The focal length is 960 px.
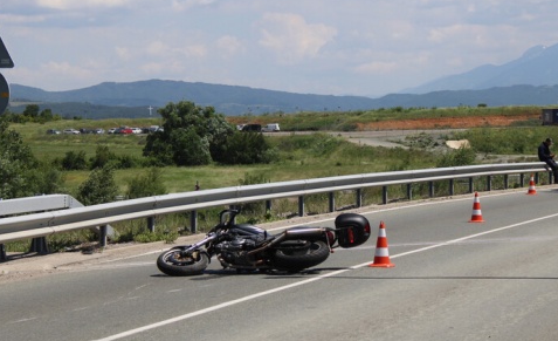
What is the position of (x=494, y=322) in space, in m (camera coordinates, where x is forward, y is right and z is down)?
(8.91, 2.00, 1.42)

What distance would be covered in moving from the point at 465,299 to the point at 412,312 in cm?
97

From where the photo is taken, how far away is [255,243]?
11.9 metres

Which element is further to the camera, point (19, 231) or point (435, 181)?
point (435, 181)

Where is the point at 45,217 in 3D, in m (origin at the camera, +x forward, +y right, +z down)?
(13.41, -3.26, 0.65)

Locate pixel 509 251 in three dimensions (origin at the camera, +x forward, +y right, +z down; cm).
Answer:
(1427, 344, 121)

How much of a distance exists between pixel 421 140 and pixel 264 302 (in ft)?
212

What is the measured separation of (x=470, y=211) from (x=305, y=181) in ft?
12.9

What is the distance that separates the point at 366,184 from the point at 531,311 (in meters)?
12.8

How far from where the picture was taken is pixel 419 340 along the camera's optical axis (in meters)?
8.17

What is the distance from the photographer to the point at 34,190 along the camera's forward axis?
109 ft

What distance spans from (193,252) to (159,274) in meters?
0.58

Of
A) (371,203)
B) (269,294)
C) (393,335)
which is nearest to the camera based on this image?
(393,335)

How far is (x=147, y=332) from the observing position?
8.72 metres

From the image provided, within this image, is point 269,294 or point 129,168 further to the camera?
point 129,168

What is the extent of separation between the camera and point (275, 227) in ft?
57.0

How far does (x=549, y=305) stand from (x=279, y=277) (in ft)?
11.5

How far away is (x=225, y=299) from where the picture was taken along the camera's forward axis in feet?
34.1

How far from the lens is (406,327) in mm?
8713

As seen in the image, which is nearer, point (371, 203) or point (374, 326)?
point (374, 326)

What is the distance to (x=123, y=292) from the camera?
434 inches

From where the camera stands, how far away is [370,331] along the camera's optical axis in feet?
28.2

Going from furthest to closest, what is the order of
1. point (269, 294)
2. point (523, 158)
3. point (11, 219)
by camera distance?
point (523, 158), point (11, 219), point (269, 294)
